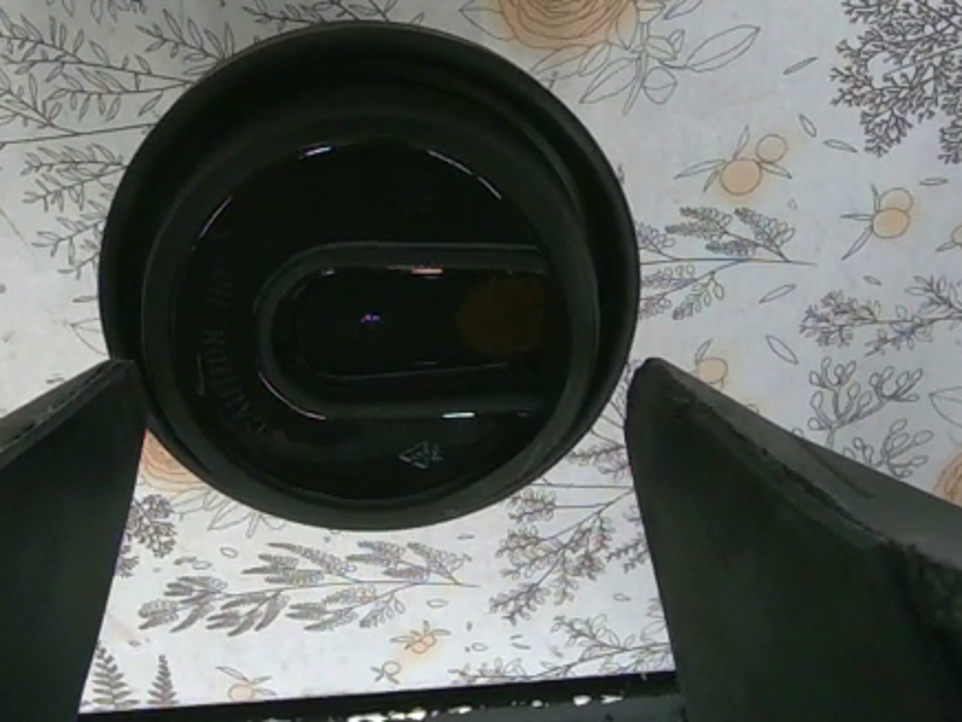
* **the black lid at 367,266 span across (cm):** 8.2
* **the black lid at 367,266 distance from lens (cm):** 13.9
